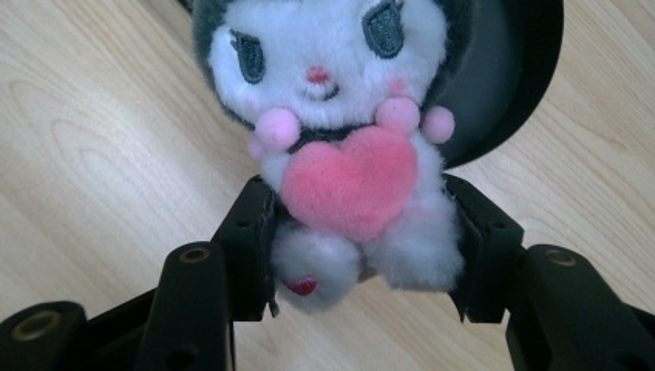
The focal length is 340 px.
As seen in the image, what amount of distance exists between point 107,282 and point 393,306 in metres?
0.159

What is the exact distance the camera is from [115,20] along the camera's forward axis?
183 mm

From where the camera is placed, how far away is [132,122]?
183mm

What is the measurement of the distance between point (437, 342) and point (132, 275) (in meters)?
0.176

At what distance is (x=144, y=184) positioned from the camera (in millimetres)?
183

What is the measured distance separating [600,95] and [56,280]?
330mm

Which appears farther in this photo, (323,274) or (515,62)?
(515,62)

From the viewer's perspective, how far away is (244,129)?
0.614 ft

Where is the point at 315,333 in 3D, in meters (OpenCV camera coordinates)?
(-0.006, 0.083, 0.189)

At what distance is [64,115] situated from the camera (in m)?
0.181

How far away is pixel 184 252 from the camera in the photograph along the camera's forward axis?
0.231ft

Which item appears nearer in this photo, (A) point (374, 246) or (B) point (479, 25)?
(A) point (374, 246)

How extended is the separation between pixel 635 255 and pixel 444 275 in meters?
0.206

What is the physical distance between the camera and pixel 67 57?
7.14 inches

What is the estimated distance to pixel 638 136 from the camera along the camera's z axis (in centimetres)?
20.3

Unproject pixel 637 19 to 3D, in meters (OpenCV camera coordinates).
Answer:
(0.189, -0.101, 0.204)

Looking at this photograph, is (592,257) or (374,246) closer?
(374,246)

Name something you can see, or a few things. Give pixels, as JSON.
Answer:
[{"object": "plush toy", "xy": [340, 130]}]
